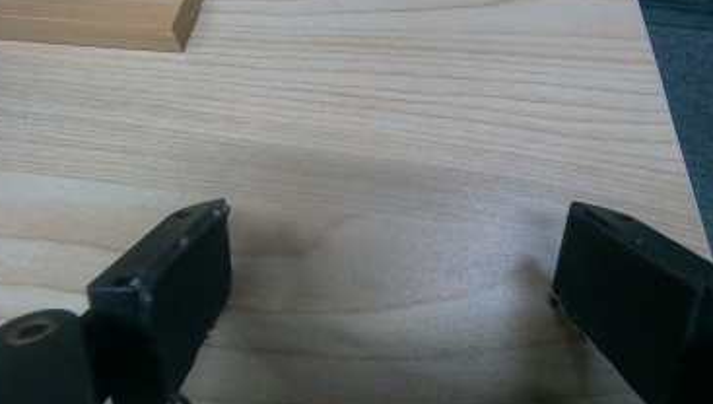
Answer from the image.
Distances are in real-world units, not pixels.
### Give an estimate of the distance between the spot at pixel (688, 201) and the spot at pixel (280, 59).
About 5.0 inches.

### Estimate depth: the spot at pixel (280, 59).
About 5.5 inches.

### Is the distance from the camera to the spot at pixel (226, 148) smaller than the distance from the camera to the spot at pixel (408, 20)? Answer yes or no.
Yes.

